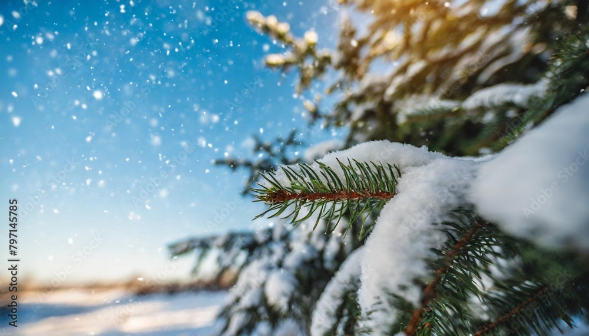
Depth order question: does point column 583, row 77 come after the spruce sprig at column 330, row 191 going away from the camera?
yep
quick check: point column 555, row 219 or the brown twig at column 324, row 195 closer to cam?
point column 555, row 219
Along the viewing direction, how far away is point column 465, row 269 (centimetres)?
16.0 centimetres
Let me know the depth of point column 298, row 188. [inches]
6.8 inches
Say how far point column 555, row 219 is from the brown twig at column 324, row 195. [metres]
0.104 metres
